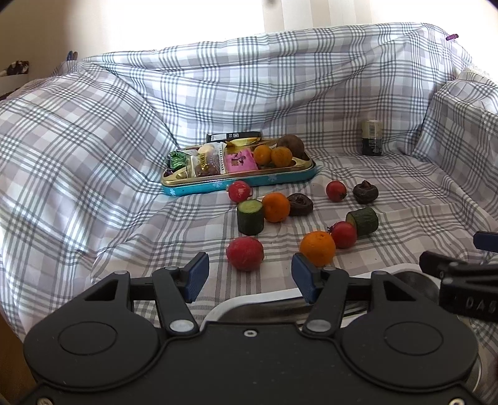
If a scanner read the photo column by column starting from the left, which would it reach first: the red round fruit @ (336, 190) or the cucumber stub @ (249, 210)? The cucumber stub
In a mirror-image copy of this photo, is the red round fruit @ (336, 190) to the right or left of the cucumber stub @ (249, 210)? Left
